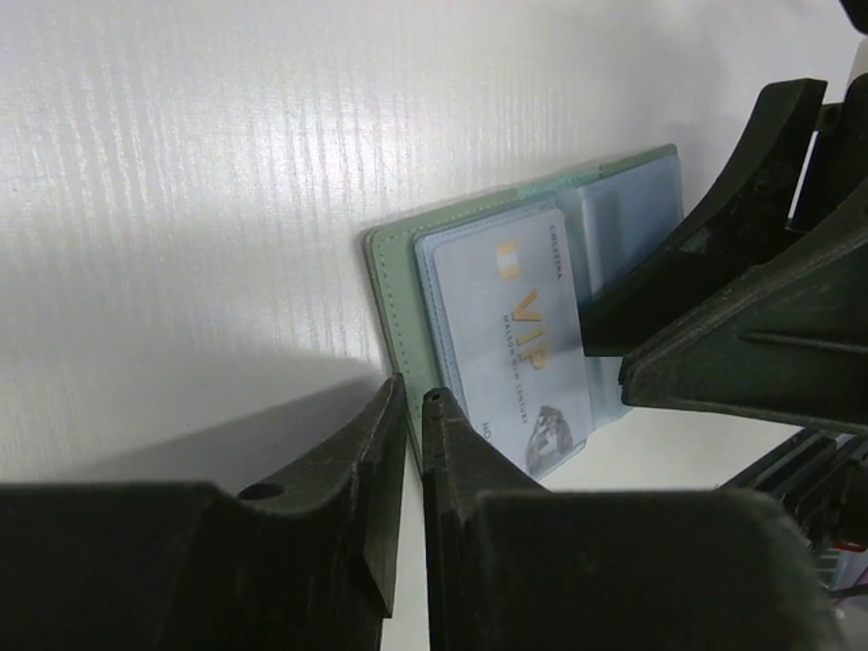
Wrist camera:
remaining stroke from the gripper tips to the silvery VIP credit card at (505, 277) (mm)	42
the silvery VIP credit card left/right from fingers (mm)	right: 28
